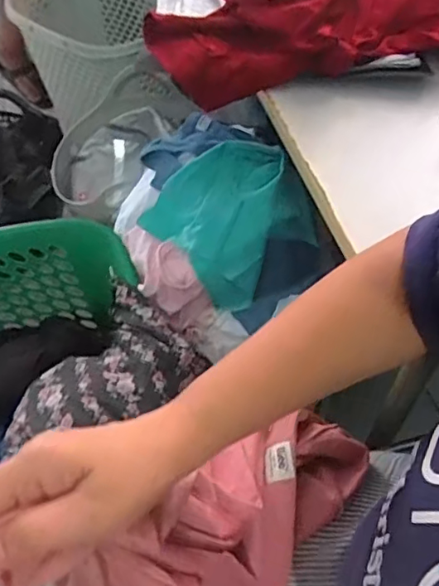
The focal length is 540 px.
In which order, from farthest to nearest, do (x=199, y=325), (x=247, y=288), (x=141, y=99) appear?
(x=141, y=99)
(x=199, y=325)
(x=247, y=288)

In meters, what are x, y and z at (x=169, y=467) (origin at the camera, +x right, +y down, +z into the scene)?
(-0.027, 0.095, 0.302)

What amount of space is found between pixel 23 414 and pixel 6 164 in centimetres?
61.1

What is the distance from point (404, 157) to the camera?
0.550 metres

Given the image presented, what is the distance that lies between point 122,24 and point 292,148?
1097 millimetres

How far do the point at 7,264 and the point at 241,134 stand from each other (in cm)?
42.3

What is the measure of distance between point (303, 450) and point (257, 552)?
0.092 metres

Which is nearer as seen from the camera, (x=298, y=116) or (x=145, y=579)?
(x=145, y=579)

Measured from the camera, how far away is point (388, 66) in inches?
23.42

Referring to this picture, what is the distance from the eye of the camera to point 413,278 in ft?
1.169

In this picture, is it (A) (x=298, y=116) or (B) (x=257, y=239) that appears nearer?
(A) (x=298, y=116)

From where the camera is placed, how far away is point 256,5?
0.601m

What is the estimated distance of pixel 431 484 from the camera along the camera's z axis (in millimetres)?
284

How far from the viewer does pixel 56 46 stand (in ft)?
3.967

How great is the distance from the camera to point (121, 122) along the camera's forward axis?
111.9 centimetres

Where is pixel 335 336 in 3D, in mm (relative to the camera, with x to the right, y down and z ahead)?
(77, 29, 352)

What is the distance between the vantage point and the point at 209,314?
0.777 meters

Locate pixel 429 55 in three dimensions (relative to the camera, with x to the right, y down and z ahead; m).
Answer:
(0.242, -0.274, 0.590)

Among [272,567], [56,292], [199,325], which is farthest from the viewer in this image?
[56,292]

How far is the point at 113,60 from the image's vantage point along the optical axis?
1.172 m

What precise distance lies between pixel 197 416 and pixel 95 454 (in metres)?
0.060

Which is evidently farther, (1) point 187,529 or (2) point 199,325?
(2) point 199,325

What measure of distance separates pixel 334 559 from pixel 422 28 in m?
0.562
